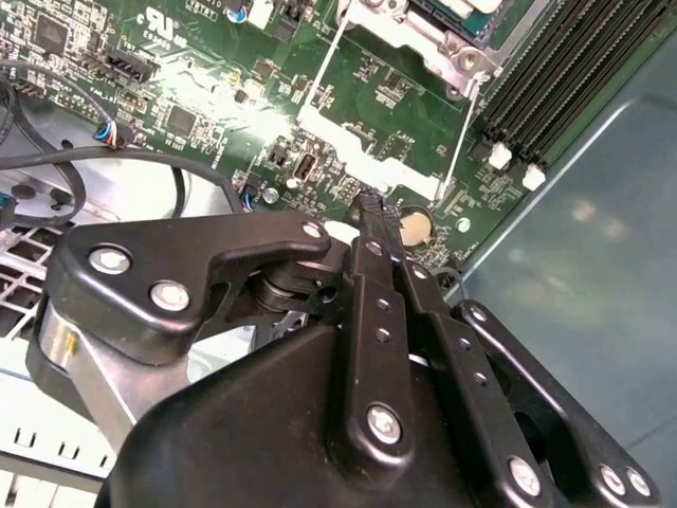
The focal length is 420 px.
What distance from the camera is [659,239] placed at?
0.141m

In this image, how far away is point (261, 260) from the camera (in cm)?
9.9

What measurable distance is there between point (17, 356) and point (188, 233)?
128mm

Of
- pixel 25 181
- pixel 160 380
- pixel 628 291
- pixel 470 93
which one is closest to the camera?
pixel 160 380

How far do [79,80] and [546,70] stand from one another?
7.92 inches

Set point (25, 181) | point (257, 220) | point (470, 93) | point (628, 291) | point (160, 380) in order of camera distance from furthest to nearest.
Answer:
1. point (25, 181)
2. point (470, 93)
3. point (628, 291)
4. point (257, 220)
5. point (160, 380)

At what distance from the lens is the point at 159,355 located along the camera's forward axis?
0.069 m

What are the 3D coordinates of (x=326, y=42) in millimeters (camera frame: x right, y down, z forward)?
(-4, -87, 174)

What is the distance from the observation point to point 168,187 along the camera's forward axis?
224 millimetres

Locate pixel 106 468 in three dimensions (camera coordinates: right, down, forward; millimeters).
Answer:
(-111, 104, 199)

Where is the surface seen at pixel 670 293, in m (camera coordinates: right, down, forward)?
(0.105, 0.013, 0.130)

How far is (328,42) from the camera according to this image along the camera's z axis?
0.174 metres

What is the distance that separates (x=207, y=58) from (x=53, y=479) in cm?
21.0

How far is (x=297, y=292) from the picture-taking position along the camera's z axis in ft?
0.372

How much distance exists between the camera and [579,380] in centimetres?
14.3

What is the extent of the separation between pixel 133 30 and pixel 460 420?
187 millimetres

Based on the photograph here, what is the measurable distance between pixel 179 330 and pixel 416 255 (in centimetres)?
17.9

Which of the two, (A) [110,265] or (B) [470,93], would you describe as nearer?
(A) [110,265]

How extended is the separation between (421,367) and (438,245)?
144mm

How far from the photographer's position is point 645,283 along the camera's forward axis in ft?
0.455

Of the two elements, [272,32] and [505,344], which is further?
[272,32]

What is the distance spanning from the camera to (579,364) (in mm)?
146

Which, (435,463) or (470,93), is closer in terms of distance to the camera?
(435,463)
